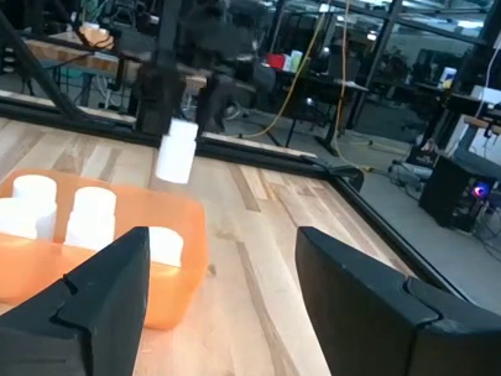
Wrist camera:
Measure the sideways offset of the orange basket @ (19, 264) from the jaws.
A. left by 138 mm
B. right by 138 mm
A.

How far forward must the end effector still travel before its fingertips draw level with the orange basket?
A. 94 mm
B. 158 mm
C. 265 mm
B.

